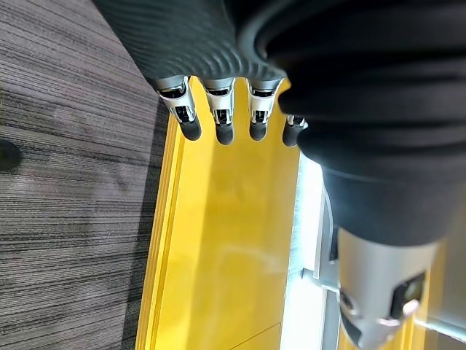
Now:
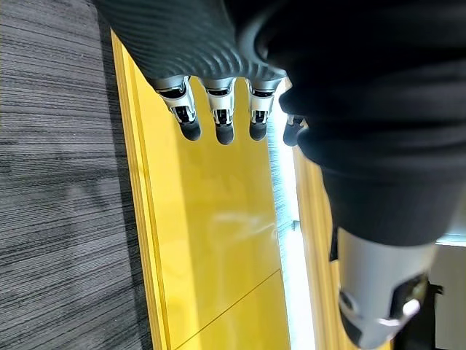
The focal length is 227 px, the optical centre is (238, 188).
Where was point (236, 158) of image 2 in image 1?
[263, 195]
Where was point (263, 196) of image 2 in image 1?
[281, 239]
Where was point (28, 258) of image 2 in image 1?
[37, 249]
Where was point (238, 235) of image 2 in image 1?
[246, 275]
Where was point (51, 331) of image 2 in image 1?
[36, 329]
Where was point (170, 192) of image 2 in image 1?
[192, 219]
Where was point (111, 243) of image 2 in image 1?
[119, 251]
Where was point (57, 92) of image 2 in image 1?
[112, 96]
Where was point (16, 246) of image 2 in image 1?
[30, 235]
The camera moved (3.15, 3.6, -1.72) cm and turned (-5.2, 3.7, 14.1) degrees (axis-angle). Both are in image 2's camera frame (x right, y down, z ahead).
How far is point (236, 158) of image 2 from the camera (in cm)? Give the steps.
Match in image 1: (263, 195)
Lens distortion: small
With the camera's turn undone = (263, 195) rotated by (5.2, -3.7, -14.1) degrees = (247, 170)
Parallax in y = 170 - 158 = 12 px
Pixels from centre = 170 - 188 = -18 px
Depth = (focal length · move down - pixels from centre · move ahead) / parallax = (227 · 3.6 - (-18) · (-1.72)) / 12 = (817.2 - 30.96) / 12 = 786.24 / 12 = 65.5 cm
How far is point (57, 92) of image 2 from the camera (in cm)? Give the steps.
Match in image 1: (112, 96)
Lens distortion: small
With the camera's turn undone = (112, 96) rotated by (5.2, -3.7, -14.1) degrees = (64, 105)
Parallax in y = 105 - 92 = 13 px
Pixels from centre = 105 - 188 = -83 px
Depth = (focal length · move down - pixels from centre · move ahead) / parallax = (227 · 3.6 - (-83) · (-1.72)) / 13 = (817.2 - 142.76) / 13 = 674.44 / 13 = 51.9 cm
